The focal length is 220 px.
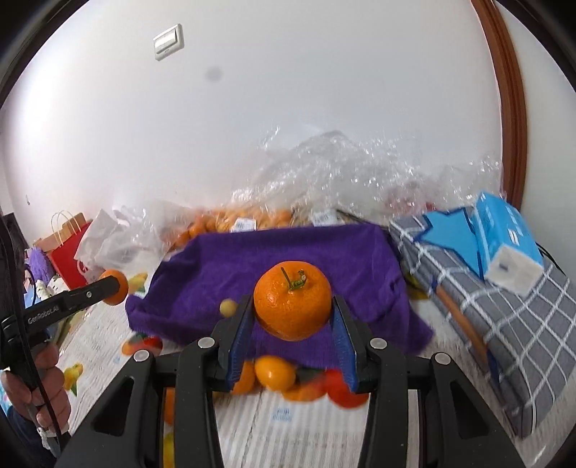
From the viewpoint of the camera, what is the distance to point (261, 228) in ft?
1.312

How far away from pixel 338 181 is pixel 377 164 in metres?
0.085

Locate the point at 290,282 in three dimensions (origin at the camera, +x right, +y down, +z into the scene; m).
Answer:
(-0.001, 0.018, 0.106)

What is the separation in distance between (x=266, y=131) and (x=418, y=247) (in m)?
0.372

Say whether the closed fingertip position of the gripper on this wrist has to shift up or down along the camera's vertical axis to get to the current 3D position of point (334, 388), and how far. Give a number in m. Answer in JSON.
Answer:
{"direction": "down", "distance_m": 0.094}

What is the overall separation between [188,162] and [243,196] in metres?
0.183

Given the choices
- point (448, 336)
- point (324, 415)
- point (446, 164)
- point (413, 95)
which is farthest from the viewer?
point (446, 164)

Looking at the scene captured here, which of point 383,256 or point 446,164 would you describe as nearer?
point 383,256

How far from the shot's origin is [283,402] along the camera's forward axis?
6.46 inches

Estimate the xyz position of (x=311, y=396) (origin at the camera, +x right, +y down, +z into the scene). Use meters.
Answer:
(0.017, 0.137, 0.166)

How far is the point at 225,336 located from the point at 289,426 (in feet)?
0.447

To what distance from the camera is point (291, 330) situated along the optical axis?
101 millimetres

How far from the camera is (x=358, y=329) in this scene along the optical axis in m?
0.088

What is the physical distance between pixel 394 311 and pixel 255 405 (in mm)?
162

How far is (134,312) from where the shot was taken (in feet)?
0.772

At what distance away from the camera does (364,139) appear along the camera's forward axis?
402 mm

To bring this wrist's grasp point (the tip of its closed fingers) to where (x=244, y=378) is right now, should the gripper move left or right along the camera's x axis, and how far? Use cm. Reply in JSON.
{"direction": "left", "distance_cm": 4.4}

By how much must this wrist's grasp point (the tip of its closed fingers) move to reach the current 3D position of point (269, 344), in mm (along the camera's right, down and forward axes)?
(-22, 57, 62)

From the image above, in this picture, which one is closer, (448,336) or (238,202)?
(448,336)

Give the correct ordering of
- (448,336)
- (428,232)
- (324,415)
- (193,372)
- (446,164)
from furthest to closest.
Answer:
(446,164)
(428,232)
(448,336)
(324,415)
(193,372)

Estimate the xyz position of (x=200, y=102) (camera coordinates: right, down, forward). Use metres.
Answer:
(-0.213, -0.330, 0.404)

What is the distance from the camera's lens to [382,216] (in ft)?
1.154

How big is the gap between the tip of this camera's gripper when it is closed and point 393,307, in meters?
0.127

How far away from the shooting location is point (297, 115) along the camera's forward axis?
0.400 meters

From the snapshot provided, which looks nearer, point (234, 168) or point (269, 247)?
point (269, 247)

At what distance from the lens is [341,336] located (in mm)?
90

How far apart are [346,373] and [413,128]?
47.5cm
